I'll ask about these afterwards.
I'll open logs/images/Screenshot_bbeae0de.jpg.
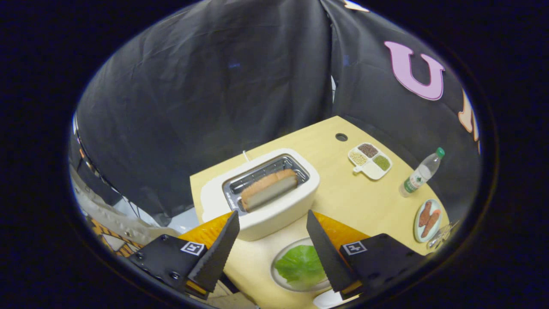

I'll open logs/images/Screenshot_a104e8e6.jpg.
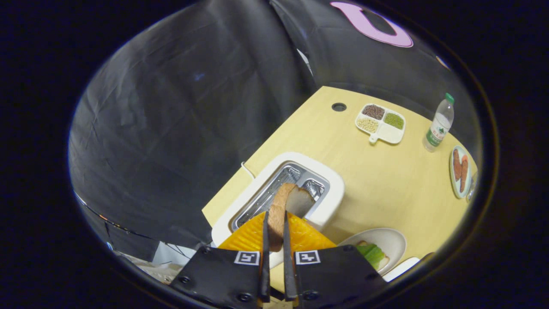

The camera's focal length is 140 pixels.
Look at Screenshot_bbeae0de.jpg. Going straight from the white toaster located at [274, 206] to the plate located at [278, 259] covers 18 centimetres.
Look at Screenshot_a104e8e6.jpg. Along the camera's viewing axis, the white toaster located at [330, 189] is 15 centimetres out.
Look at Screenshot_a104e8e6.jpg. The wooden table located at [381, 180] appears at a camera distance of 26 centimetres.
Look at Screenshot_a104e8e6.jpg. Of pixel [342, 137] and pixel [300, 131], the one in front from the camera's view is pixel [342, 137].
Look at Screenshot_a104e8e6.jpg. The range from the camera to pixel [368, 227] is 22 centimetres.
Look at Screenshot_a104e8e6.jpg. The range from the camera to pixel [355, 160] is 32 centimetres.
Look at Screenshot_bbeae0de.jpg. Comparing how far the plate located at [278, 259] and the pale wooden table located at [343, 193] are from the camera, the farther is the pale wooden table.
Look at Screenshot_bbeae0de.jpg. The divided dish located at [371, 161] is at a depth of 42 centimetres.
